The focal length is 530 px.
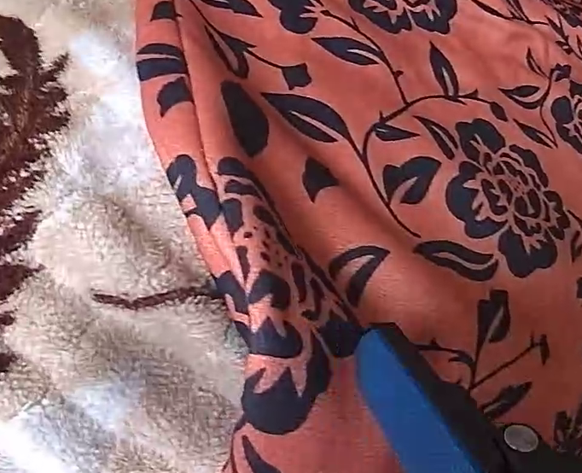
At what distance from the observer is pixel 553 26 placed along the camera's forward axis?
294 millimetres

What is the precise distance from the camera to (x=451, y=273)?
18.1cm

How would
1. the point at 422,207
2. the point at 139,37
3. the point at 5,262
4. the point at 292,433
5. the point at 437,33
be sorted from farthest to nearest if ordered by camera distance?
the point at 437,33 > the point at 422,207 > the point at 139,37 > the point at 5,262 > the point at 292,433

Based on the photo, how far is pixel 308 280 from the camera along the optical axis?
129 mm

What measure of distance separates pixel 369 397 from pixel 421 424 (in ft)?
0.072

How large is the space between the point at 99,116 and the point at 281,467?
12.8 cm

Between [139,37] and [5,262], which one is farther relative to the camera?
[139,37]

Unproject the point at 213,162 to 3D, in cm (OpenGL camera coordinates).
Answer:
(-2.0, 1.9, -13.3)

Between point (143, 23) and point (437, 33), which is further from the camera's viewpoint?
point (437, 33)

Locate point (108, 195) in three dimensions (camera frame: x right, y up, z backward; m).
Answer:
(-0.058, 0.013, -0.160)

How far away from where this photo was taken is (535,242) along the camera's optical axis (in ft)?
0.677

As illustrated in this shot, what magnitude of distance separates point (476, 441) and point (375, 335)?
0.038m

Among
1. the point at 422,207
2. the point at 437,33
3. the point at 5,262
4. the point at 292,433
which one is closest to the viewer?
the point at 292,433

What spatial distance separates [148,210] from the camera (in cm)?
16.3

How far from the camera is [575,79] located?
274mm

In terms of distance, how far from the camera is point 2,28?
167 mm

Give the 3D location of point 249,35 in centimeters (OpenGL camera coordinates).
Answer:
(-1.4, 7.7, -19.2)

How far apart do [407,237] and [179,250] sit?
0.252ft

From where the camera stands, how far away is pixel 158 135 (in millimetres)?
145

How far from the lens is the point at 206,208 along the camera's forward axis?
0.431 feet

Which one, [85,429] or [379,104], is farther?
[379,104]

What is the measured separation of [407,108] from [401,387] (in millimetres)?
135

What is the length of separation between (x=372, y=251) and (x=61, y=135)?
0.358ft
